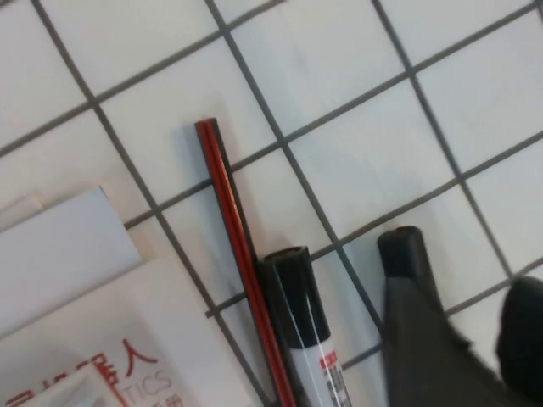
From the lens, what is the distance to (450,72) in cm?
17.1

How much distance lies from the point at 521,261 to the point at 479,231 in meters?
0.018

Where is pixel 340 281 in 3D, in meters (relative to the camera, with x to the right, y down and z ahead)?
(0.026, 0.025, 0.178)

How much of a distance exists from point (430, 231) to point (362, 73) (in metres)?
0.058

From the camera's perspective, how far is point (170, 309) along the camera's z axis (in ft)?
0.552

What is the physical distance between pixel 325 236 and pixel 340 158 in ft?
0.088

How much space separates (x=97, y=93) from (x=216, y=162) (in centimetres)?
4.5

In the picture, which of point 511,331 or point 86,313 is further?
point 86,313

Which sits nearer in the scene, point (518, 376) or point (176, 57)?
point (518, 376)

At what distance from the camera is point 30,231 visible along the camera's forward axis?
169mm

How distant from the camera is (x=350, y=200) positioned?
0.175m

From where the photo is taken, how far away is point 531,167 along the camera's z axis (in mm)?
176

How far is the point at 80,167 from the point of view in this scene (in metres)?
0.170

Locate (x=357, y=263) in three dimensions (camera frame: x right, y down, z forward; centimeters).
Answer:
(3.2, 1.8, 17.7)

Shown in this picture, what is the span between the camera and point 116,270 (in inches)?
6.60

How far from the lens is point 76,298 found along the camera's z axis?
0.552ft

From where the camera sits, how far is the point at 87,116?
0.553ft

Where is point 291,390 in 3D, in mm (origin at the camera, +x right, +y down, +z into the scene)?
(8, 61, 175)

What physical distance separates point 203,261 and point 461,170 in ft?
0.305
